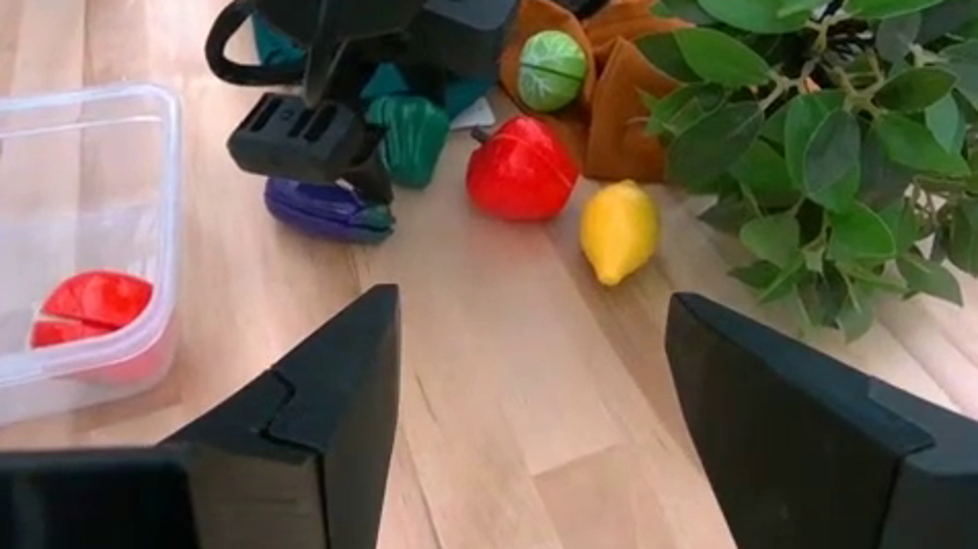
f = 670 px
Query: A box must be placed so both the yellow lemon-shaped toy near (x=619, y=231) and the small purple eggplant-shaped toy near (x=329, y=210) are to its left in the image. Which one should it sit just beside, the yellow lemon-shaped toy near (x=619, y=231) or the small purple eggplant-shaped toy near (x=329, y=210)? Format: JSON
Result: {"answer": "the yellow lemon-shaped toy"}
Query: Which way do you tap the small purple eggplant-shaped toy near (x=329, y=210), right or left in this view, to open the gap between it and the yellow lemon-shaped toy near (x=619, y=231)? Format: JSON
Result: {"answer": "left"}
